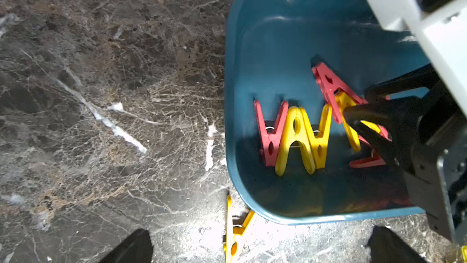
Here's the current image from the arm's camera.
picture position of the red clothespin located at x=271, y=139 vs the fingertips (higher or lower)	higher
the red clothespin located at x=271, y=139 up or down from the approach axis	down
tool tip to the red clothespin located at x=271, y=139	107 mm
